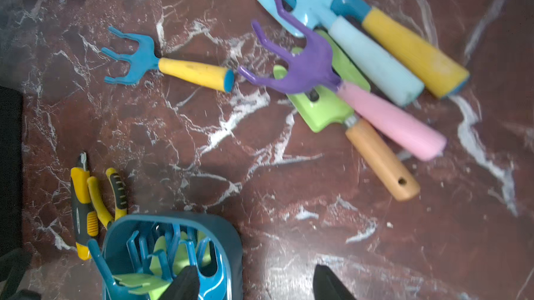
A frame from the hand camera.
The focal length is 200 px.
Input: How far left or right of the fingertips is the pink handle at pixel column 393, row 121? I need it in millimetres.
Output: 127 mm to the right.
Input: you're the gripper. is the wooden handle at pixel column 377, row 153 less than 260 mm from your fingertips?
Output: Yes.
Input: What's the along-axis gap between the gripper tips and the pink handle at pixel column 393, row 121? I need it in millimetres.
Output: Approximately 119 mm.
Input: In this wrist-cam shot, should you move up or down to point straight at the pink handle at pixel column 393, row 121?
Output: Up.
